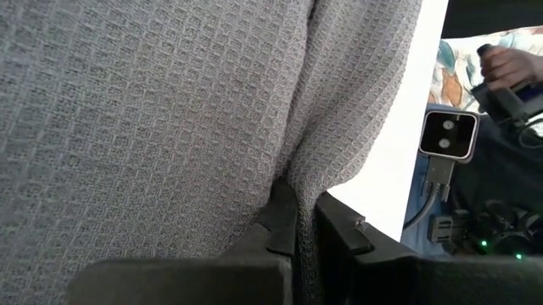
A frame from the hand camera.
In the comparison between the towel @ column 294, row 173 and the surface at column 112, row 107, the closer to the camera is the surface at column 112, row 107.
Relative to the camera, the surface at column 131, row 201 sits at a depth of 8.7 cm.
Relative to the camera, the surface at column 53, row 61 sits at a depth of 7.3 cm.
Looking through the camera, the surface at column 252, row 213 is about 10.3 cm away.
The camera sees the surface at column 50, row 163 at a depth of 7.6 cm.
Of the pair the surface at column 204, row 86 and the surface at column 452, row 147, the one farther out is the surface at column 452, row 147.
